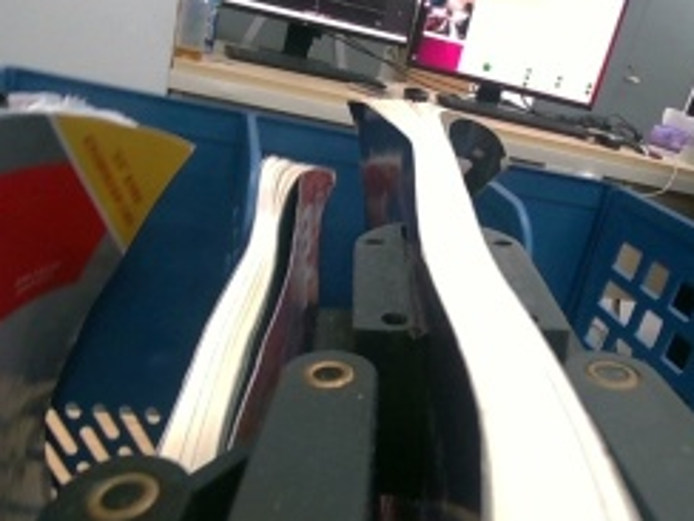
Looking through the camera, the spot at <254, 21> is about 196 cm away.
With the spot at <63, 334> set to zero depth, the spot at <507, 24> sits at 155 cm.
Comparing how far the spot at <635, 52> and the spot at <12, 428> are from the camera, the nearer is the spot at <12, 428>.
The distance from the camera to the spot at <283, 49> comes out to 194 cm.
Going straight from the spot at <507, 24> to the spot at <635, 52> covers 376 cm.
The actual distance between the spot at <254, 21> and the spot at <12, 428> is close to 194 cm.
